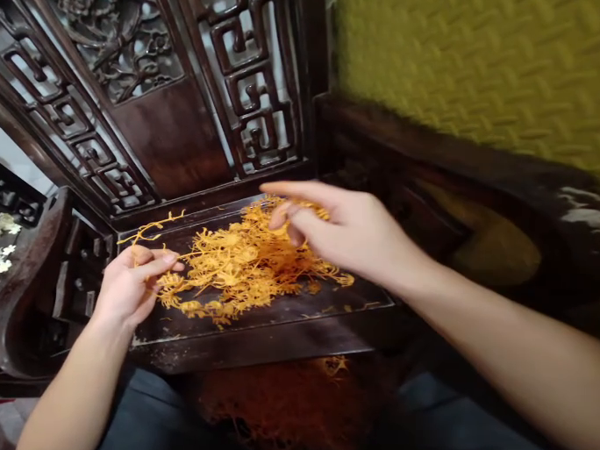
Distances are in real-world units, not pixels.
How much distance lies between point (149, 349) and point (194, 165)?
20.32 inches

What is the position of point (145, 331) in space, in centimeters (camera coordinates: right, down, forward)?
(-28.2, 27.8, 45.6)

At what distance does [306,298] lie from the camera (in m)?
0.536

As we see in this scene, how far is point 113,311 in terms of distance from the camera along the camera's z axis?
0.229 metres

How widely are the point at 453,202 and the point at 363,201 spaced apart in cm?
25.5

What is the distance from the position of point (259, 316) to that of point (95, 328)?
1.053 ft

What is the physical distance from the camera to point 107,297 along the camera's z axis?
232mm

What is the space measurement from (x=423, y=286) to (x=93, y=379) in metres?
0.322

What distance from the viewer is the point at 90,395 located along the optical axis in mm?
204

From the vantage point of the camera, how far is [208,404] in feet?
1.993

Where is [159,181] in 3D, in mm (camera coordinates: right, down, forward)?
(-302, -142, 590)

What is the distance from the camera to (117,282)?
23.7cm

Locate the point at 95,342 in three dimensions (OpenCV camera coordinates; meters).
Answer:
(-0.197, 0.160, 0.216)

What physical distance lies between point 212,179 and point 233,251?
38.1 centimetres

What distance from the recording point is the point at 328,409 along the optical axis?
1.739 feet

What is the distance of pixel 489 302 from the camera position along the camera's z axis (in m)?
0.256

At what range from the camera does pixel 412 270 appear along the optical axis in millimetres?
257

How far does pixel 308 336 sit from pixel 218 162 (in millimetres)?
481
